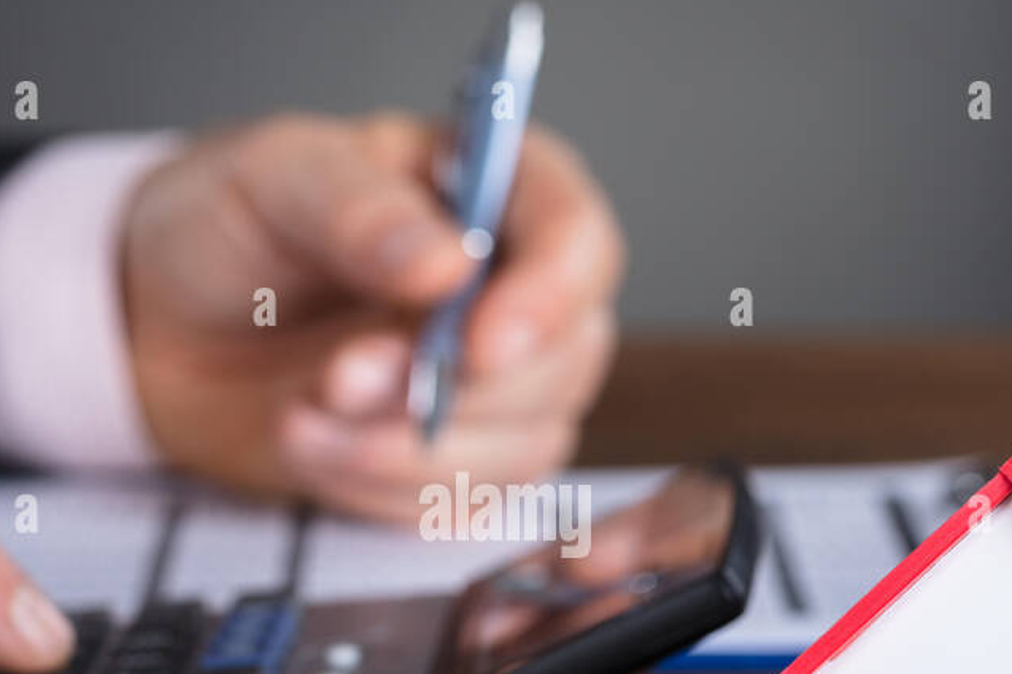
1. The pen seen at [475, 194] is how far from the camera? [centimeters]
81.4 centimetres
